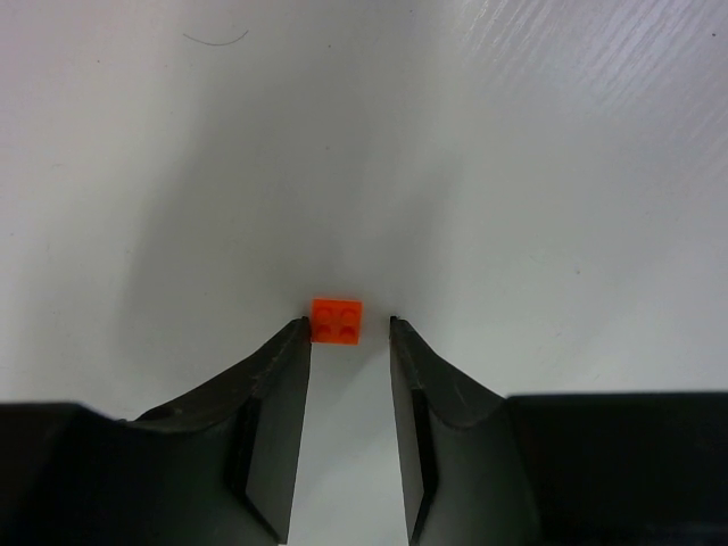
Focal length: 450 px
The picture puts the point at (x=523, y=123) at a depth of twelve centimetres.
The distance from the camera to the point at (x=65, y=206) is thirteen centimetres.
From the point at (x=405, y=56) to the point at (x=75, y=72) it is eight centimetres.
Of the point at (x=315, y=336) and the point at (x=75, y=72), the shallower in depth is the point at (x=75, y=72).
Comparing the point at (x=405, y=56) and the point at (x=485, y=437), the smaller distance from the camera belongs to the point at (x=485, y=437).
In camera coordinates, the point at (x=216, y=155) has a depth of twelve centimetres.
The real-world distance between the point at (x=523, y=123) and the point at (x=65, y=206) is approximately thirteen centimetres.
